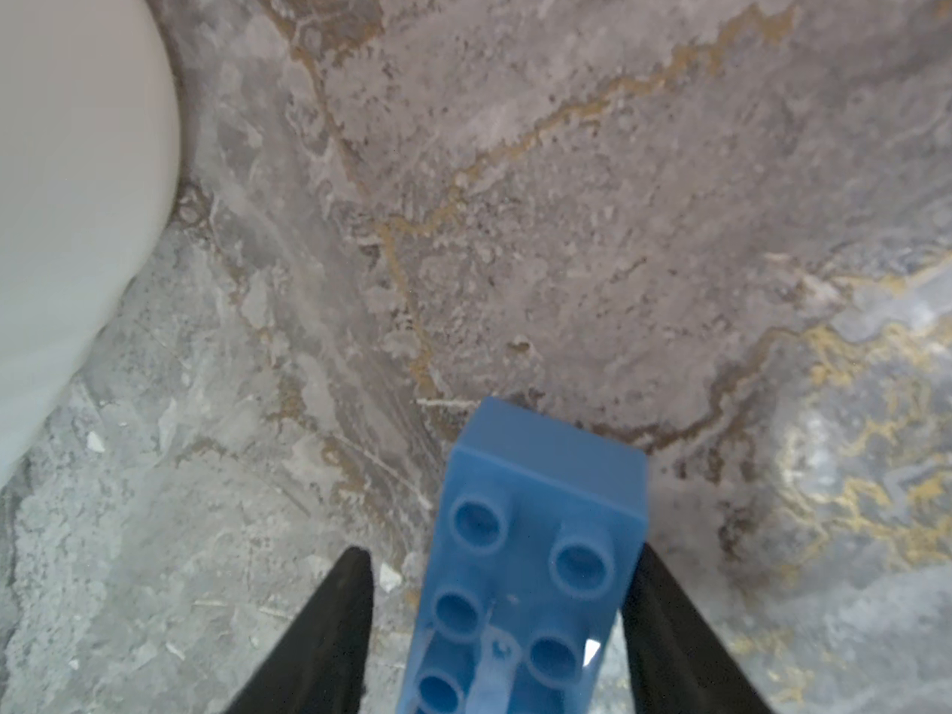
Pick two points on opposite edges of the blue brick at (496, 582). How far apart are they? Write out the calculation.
Actual span ≈ 3.2 cm
Edges: (427, 568), (618, 607)
Span in pixels = √((618 − 427)² + (607 − 568)²) = 195 px
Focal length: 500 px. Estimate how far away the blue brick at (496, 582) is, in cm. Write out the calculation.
Distance from the camera = focal length × actual span ÷ span in pixels = 500 × 3.2 ÷ 195 = 8.2 cm
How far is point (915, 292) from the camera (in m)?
0.07
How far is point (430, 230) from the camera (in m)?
0.10
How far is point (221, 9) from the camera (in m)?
0.10
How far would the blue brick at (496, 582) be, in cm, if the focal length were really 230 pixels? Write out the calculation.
Distance from the camera = focal length × actual span ÷ span in pixels = 230 × 3.2 ÷ 195 = 3.8 cm
